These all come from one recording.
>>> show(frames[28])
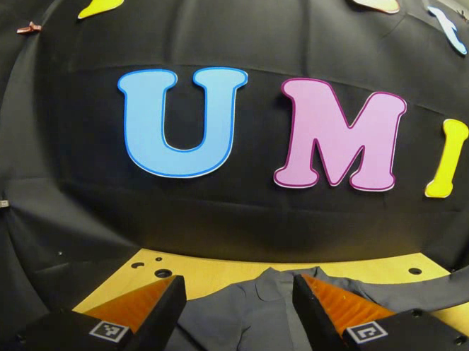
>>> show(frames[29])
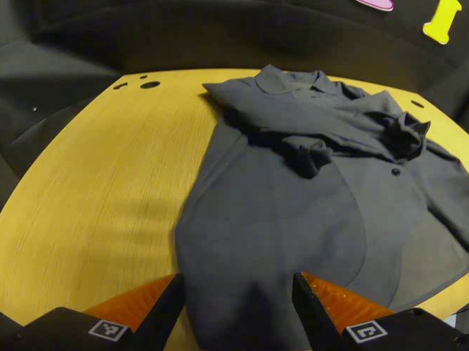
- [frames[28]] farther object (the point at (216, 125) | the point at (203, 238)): the point at (203, 238)
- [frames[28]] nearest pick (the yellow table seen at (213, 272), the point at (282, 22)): the point at (282, 22)
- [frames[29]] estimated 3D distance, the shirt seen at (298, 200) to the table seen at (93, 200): 9.6 inches
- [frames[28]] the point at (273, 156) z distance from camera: 21.6 inches
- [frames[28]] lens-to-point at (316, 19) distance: 17.6 inches
